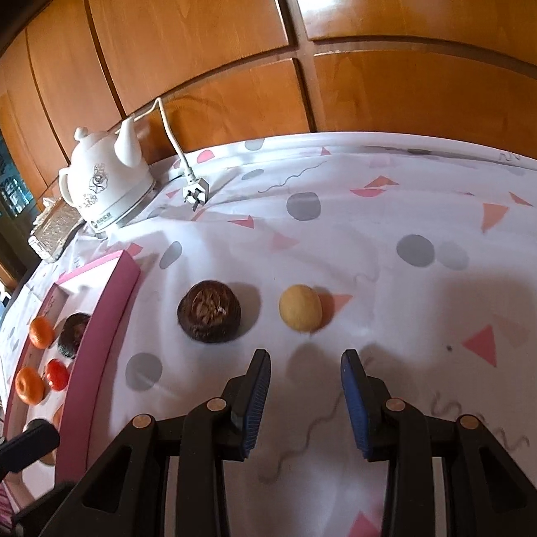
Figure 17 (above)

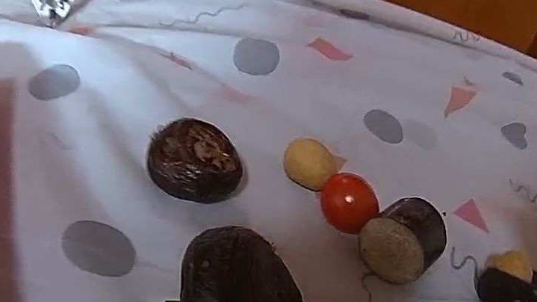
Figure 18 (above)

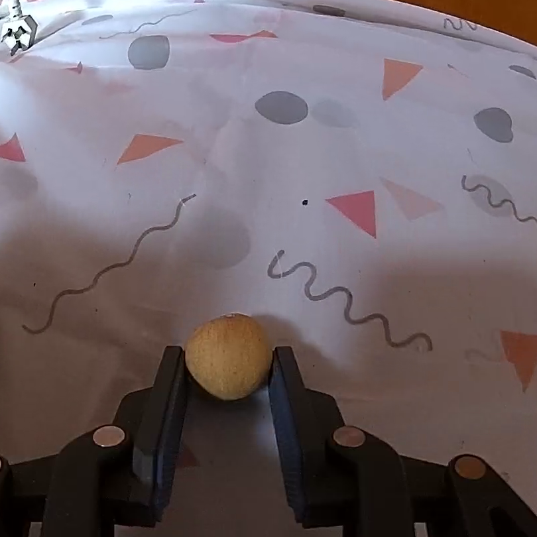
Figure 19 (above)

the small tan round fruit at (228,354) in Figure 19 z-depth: 10.9 centimetres
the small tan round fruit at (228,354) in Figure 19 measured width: 2.4 centimetres
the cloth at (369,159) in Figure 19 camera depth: 19.8 centimetres
